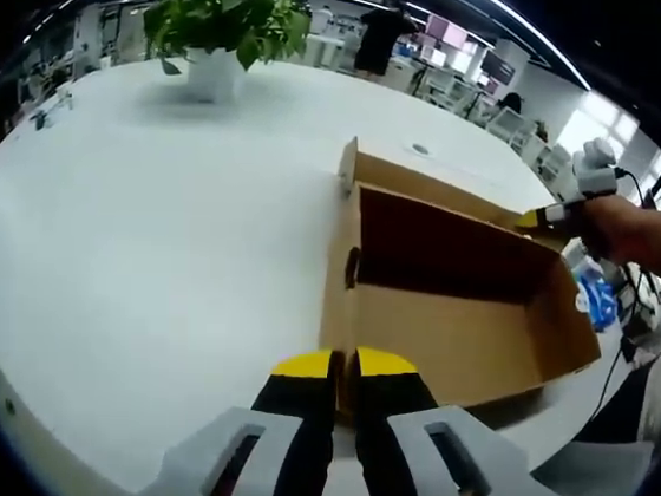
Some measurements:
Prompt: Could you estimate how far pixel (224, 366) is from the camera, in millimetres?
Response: 162 millimetres

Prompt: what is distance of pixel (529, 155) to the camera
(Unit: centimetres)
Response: 286.6 centimetres

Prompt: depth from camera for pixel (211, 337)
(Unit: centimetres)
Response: 17.3 centimetres

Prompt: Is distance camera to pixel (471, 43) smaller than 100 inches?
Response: no

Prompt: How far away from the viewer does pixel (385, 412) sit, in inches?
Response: 2.5 inches

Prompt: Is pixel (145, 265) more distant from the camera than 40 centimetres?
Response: no

